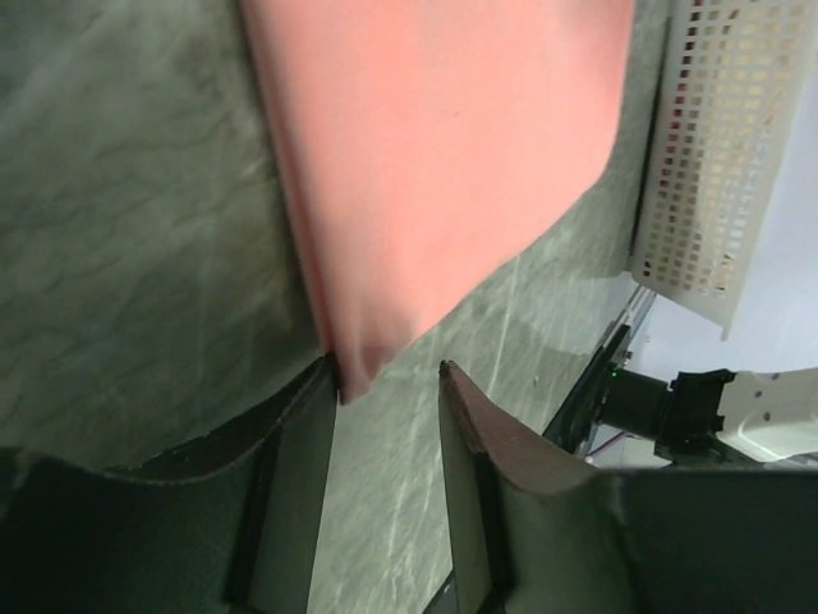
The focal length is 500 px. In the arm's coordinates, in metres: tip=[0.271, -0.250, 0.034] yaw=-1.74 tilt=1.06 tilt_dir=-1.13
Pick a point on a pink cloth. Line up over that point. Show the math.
Pink cloth: at (441, 128)
Where the gripper would land: (360, 360)
Error right in the picture ≈ 0.038 m
Error up in the picture ≈ 0.067 m
Picture right, in the arm's axes = (cos(yaw), sin(yaw)) = (cos(-1.74), sin(-1.74)) = (-0.168, -0.986)
Picture up, in the arm's axes = (-sin(yaw), cos(yaw)) = (0.986, -0.168)
Move = error right × picture right + error up × picture up = 0.038 × (-0.168, -0.986) + 0.067 × (0.986, -0.168) = (0.060, -0.049) m
Target = tip + move = (0.271, -0.250) + (0.060, -0.049) = (0.331, -0.299) m
Distance to move = √(0.060² + (-0.049)²) = 0.077 m
Already lined up (within 0.02 m)? 0.077 ≥ 0.02, so no
